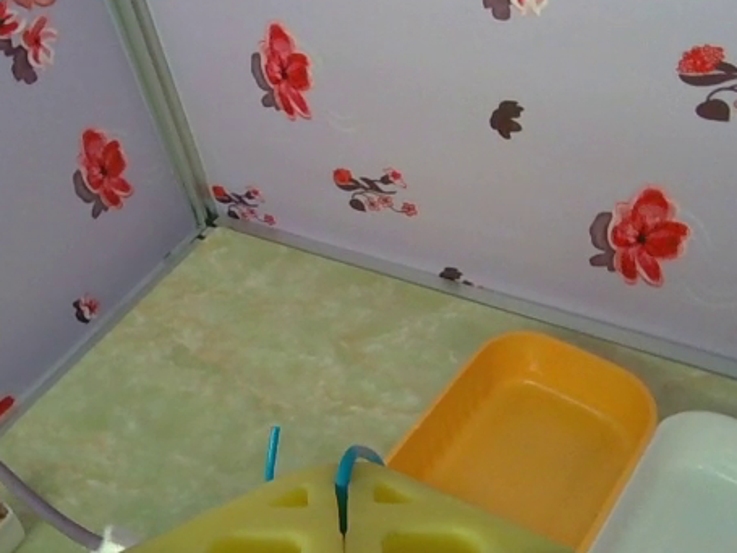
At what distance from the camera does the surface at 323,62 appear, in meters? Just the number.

0.681

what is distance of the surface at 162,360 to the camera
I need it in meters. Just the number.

0.735

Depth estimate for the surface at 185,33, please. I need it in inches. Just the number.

29.6

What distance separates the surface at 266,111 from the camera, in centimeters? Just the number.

77.1

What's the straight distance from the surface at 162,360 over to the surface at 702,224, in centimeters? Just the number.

58.5

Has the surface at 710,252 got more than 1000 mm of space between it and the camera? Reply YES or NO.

NO

